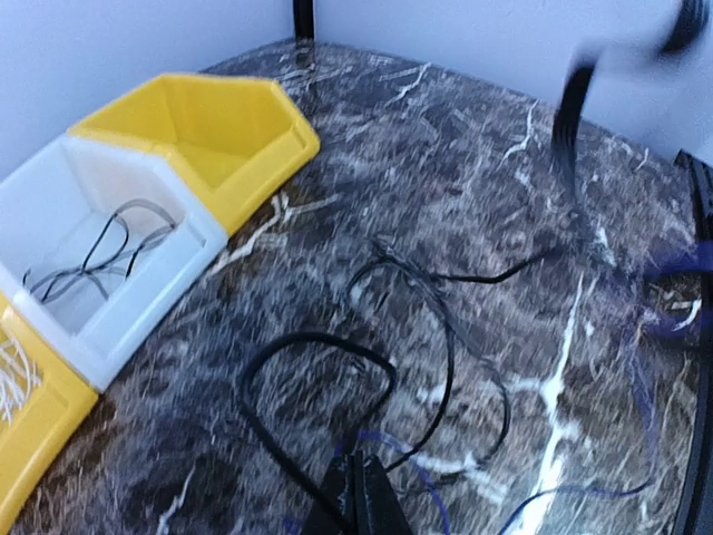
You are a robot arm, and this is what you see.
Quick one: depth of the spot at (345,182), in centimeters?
about 31.1 cm
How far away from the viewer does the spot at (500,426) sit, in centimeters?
about 17.7 cm
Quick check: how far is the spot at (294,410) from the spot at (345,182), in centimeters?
about 19.3 cm
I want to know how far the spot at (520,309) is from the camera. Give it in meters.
about 0.226 m
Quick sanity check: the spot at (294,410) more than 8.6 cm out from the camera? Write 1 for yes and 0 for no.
1
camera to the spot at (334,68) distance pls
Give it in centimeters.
about 49.7 cm
